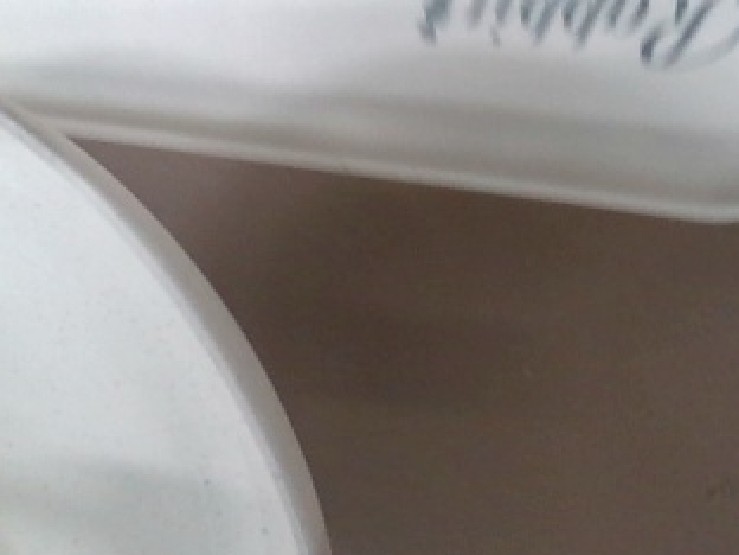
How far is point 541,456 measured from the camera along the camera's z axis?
28.1cm

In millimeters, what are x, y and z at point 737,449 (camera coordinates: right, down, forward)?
(104, 49, 255)

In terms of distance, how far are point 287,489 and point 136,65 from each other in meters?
0.19

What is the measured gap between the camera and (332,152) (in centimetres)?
27.7

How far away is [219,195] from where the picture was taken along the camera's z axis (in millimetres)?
303

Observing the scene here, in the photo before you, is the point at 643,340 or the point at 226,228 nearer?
the point at 643,340

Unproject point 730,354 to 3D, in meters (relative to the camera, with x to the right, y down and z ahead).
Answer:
(0.099, 0.021, 0.248)

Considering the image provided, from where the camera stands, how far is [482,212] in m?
0.27

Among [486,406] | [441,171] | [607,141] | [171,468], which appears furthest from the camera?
[486,406]

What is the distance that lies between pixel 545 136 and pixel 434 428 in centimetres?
10.1

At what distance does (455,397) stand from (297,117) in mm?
99

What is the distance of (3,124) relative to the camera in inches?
5.76

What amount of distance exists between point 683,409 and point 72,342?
0.17 m

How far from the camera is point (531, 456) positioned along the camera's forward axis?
0.927 feet

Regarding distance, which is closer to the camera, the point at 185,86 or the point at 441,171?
the point at 441,171

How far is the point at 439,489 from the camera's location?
11.80 inches

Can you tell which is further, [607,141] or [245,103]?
[245,103]

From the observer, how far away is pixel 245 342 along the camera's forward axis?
153 millimetres

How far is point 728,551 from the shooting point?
26.5 cm

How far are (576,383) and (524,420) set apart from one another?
0.02m

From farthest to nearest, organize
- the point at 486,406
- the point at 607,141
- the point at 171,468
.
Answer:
1. the point at 486,406
2. the point at 607,141
3. the point at 171,468

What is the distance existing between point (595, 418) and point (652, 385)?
0.02m

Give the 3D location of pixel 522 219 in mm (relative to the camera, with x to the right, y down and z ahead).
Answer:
(44, -17, 262)
